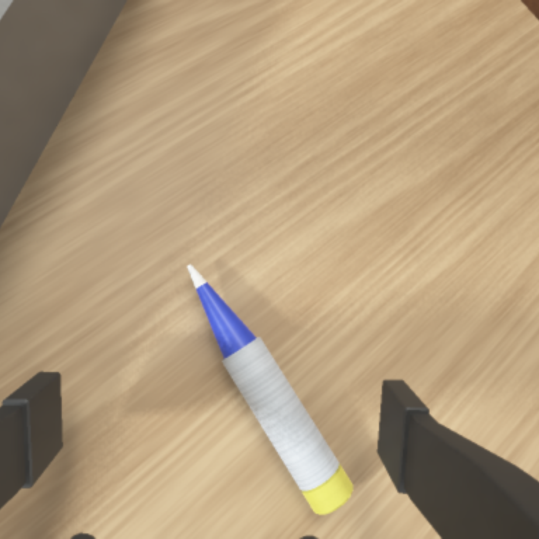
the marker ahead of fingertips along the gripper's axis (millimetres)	16
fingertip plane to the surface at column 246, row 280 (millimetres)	50
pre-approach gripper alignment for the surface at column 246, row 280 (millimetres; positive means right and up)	(+7, +34)
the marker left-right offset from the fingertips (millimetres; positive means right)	+18
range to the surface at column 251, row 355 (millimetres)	160
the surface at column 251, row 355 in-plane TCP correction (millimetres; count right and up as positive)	(+9, +11)
